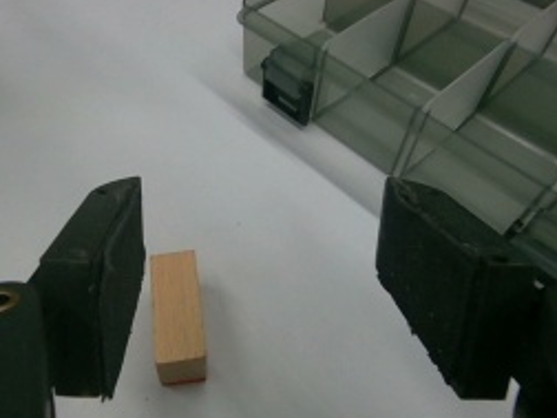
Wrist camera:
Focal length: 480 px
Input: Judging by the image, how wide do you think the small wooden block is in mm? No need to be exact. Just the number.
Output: 14
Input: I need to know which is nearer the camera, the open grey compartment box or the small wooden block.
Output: small wooden block
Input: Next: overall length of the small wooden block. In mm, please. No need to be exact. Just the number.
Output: 41
